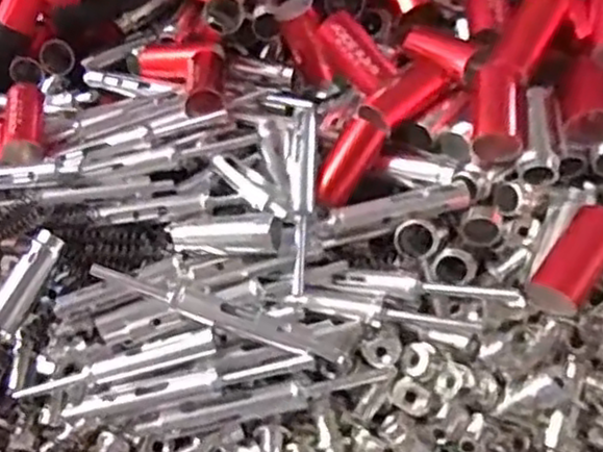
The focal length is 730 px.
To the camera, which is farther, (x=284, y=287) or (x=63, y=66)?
(x=63, y=66)

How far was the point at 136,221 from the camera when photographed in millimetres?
504

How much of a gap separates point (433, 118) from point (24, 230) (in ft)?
0.967

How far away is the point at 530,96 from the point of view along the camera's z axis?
0.521m

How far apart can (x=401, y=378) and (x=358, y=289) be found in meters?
0.059

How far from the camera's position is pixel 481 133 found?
498 mm

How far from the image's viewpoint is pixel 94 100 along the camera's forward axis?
584 millimetres

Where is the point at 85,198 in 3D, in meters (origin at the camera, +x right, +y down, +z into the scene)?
(-0.152, -0.019, 0.498)

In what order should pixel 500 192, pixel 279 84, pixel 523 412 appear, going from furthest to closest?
pixel 279 84 > pixel 500 192 > pixel 523 412

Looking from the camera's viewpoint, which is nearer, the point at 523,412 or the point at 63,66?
the point at 523,412

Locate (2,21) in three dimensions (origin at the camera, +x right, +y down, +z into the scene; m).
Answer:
(-0.248, -0.171, 0.576)

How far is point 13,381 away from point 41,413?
29mm

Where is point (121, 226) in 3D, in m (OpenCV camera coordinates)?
(-0.126, 0.000, 0.501)

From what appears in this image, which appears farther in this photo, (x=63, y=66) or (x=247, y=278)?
(x=63, y=66)

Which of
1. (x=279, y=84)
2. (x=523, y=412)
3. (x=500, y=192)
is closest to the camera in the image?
(x=523, y=412)

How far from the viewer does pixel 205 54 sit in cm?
54.7

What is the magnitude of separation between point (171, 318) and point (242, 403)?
0.068 meters

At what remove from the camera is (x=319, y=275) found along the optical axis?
18.89 inches

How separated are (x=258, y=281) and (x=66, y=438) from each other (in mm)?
162

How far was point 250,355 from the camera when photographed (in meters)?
0.450

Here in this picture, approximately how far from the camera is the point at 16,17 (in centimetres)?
57.8

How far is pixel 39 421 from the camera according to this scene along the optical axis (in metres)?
0.469
